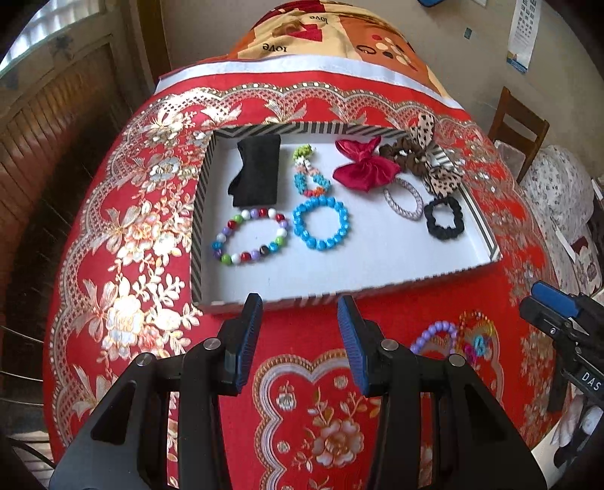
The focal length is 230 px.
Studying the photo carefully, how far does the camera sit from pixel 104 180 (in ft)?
0.850

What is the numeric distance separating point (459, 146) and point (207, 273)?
0.504m

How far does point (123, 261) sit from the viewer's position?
0.205 metres

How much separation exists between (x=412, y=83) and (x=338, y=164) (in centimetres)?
32.7

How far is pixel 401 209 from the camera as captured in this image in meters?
0.251

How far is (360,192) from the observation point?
0.267 metres

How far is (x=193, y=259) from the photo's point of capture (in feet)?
0.572

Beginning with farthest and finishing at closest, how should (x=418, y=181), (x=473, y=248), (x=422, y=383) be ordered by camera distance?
(x=418, y=181) → (x=473, y=248) → (x=422, y=383)

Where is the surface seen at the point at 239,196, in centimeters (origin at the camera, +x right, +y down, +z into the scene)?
(-6.0, -5.1, 22.6)

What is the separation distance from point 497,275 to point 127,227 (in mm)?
482

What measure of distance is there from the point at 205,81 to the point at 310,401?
0.507 metres

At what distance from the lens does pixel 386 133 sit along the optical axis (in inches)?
11.70

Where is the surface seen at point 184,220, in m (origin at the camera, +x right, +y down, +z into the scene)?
(-0.126, -0.029, 0.234)

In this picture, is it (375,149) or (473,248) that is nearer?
(473,248)

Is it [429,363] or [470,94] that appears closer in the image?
[429,363]

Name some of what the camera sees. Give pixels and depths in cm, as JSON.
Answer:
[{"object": "tray", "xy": [377, 288], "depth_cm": 17.6}]

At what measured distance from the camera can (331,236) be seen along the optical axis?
0.235 metres

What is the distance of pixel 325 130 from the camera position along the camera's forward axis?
0.289 m
